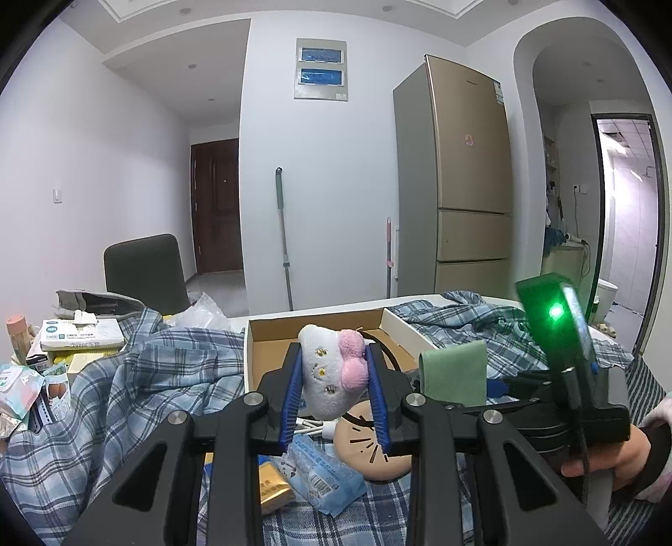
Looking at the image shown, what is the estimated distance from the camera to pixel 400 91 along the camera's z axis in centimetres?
120.1

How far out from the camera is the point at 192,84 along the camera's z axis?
5.959 ft

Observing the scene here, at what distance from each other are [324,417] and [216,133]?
14.747 ft

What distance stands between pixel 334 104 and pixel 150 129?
2.269m

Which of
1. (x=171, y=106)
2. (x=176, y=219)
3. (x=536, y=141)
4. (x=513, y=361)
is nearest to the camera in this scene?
(x=513, y=361)

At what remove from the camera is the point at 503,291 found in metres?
1.274

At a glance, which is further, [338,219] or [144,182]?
[144,182]

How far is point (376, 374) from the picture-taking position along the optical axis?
0.308ft

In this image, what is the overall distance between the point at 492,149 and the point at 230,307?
2669 mm

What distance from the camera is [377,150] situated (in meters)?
1.416

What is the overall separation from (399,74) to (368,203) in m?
0.981

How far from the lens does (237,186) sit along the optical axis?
3.646 metres

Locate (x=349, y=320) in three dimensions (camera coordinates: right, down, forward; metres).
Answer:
(0.023, 0.064, 0.440)

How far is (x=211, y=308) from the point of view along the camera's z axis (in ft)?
1.561

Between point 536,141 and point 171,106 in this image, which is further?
point 171,106

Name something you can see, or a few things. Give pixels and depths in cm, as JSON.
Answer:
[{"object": "open cardboard box", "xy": [269, 344], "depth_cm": 39.5}, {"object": "dark chair", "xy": [145, 271], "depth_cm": 81.5}]

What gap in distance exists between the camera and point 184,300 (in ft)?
3.332

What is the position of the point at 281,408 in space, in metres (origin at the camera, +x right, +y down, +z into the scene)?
(-0.017, 0.040, 0.074)
